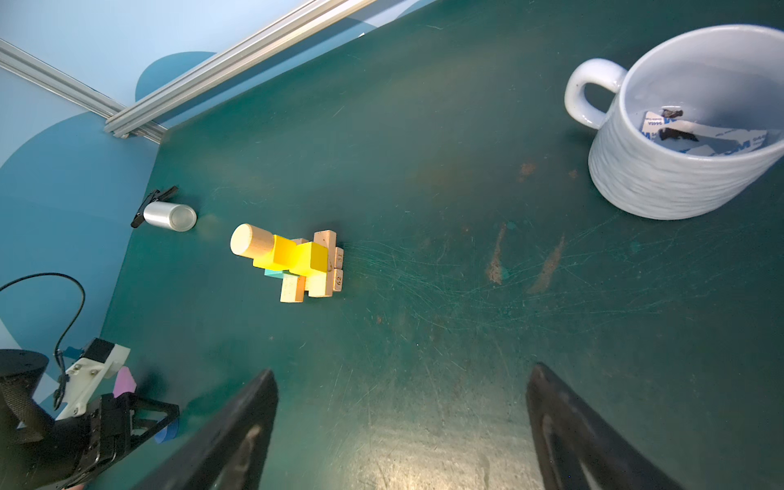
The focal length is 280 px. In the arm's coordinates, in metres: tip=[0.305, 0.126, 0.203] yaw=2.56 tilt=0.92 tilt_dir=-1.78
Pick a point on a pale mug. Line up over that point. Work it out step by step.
Pale mug: at (714, 72)
Going straight down, the gripper lands at: (482, 353)
Gap right in the image ≈ 0.191 m
Gap up in the image ≈ 0.175 m
Image right, in the arm's axes = (cos(yaw), sin(yaw)) = (cos(2.56), sin(2.56)) = (-0.836, 0.549)
Image up, in the arm's axes = (-sin(yaw), cos(yaw)) = (-0.549, -0.836)
Move = gap right * image right + gap up * image up = 0.191 * (-0.836, 0.549) + 0.175 * (-0.549, -0.836) = (-0.256, -0.041) m
Goal = tip + move = (0.305, 0.126) + (-0.256, -0.041) = (0.049, 0.085) m
Distance to move = sqrt((-0.256)^2 + (-0.041)^2) = 0.259 m
Lined up already (within 0.02 m)? 0.259 >= 0.02, so no
